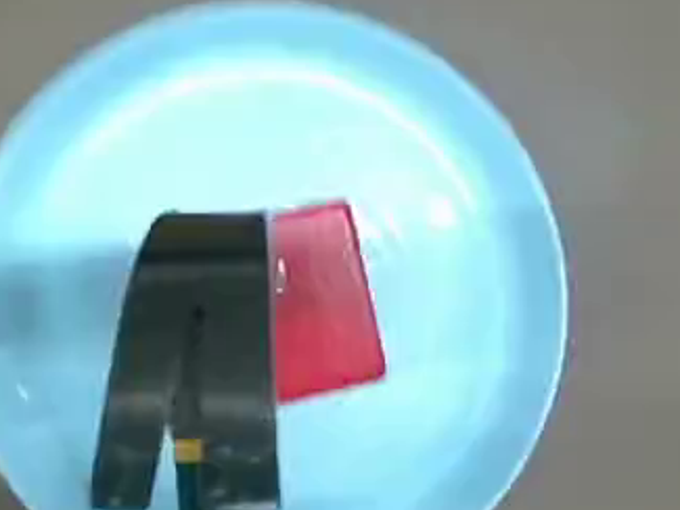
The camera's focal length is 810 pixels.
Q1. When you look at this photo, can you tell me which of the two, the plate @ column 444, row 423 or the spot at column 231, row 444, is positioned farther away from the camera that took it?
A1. The plate @ column 444, row 423

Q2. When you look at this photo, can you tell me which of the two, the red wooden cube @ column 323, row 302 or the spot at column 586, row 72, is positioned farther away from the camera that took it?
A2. The spot at column 586, row 72

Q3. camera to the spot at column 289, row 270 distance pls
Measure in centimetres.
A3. 21.7 cm

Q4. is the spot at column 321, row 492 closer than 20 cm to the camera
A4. No

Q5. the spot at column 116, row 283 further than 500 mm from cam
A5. No

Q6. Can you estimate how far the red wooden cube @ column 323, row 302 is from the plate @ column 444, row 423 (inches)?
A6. 3.2 in

